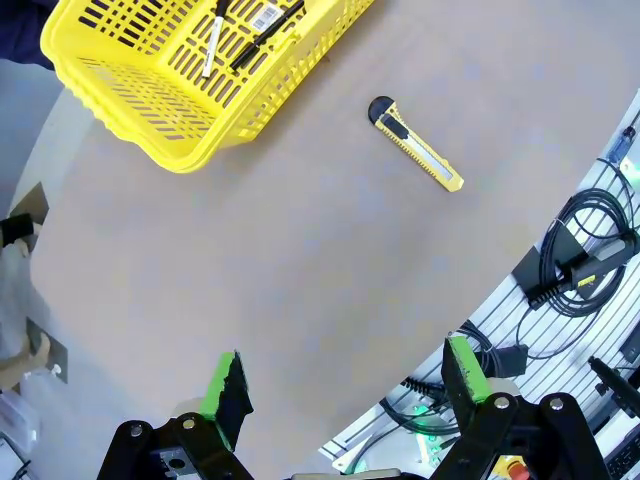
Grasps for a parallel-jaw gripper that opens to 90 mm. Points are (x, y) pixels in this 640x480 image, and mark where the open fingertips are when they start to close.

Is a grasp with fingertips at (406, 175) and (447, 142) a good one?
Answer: Yes

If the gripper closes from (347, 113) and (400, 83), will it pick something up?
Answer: No

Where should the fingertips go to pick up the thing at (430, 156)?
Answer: [[399, 159], [428, 133]]

